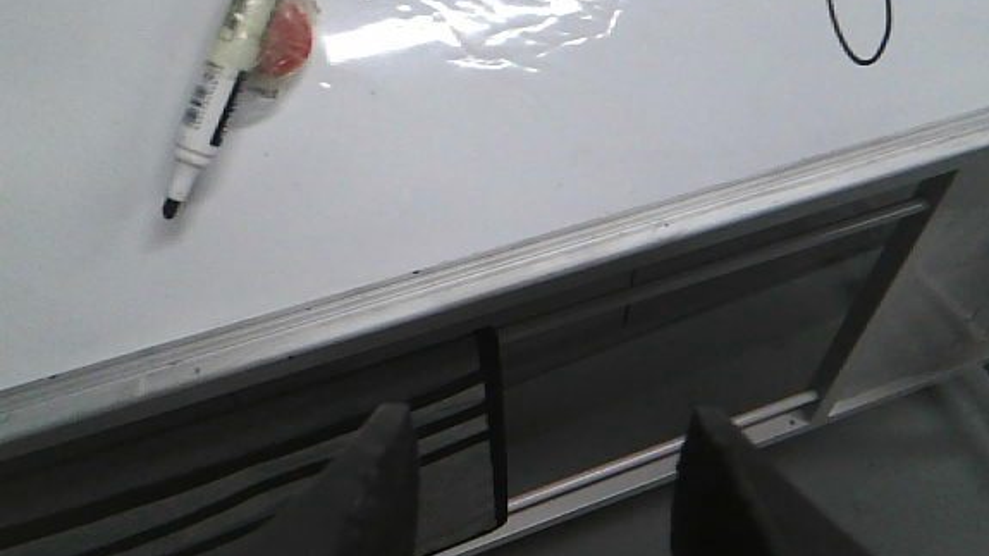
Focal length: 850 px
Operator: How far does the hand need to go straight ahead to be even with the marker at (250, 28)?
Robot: approx. 0.195m
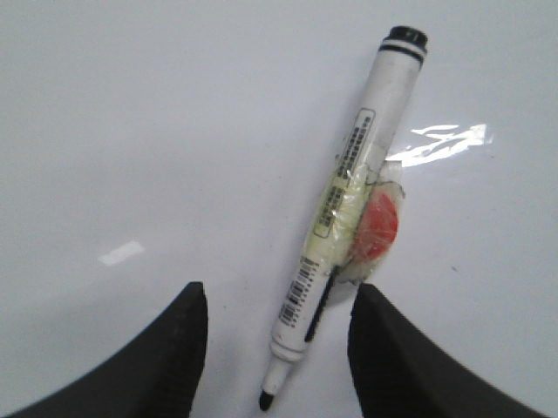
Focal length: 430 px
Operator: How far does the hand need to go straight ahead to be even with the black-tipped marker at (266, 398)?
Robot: approx. 0.018m
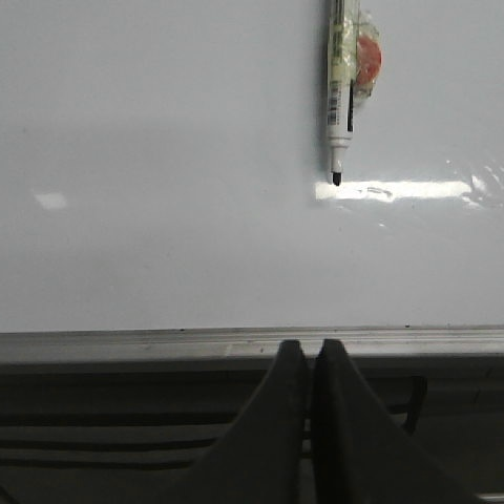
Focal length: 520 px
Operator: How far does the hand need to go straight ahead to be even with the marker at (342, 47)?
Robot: approx. 0.195m
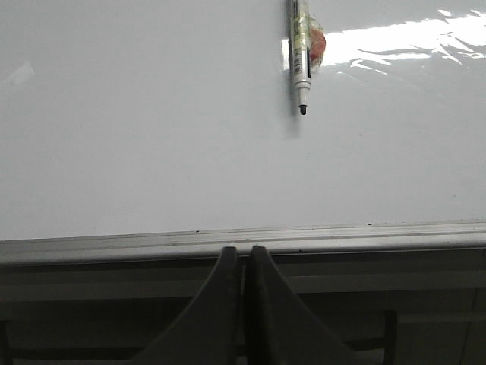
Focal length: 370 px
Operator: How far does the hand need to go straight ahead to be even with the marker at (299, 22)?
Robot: approx. 0.246m
